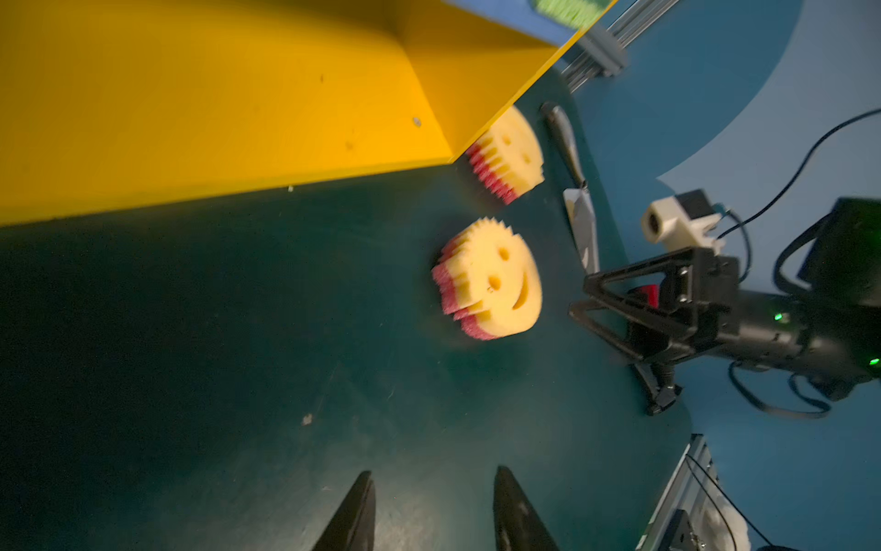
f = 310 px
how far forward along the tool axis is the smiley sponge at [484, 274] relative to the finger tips Around 17.5 centimeters
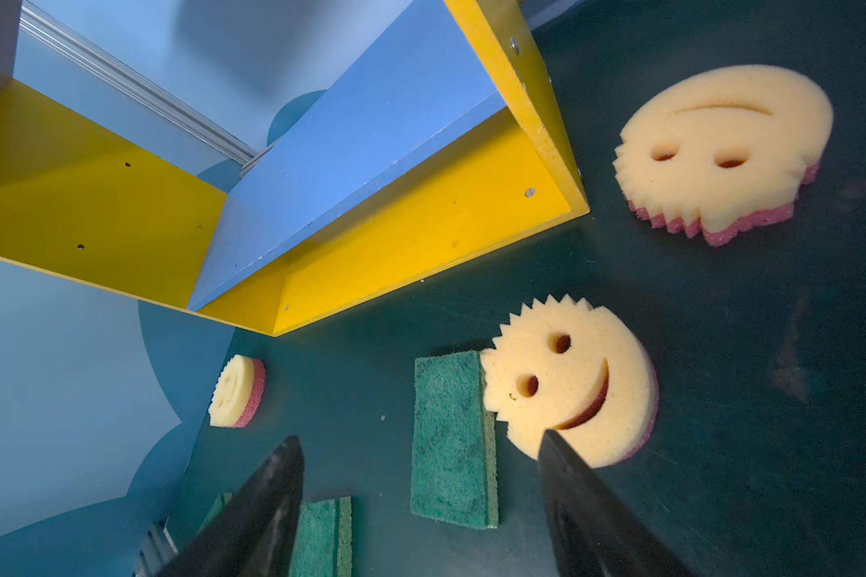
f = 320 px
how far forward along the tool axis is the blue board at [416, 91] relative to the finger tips Around 21.6 centimeters
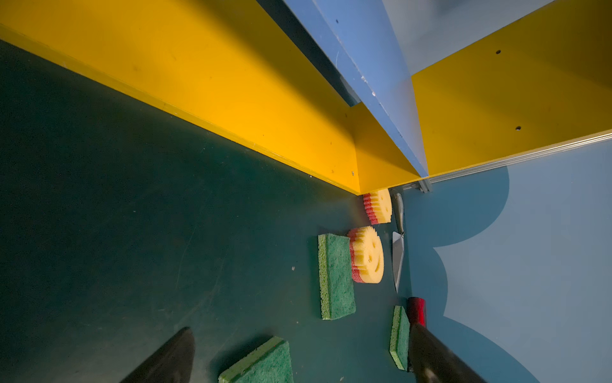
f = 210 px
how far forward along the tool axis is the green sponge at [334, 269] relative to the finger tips Around 19.0 centimeters
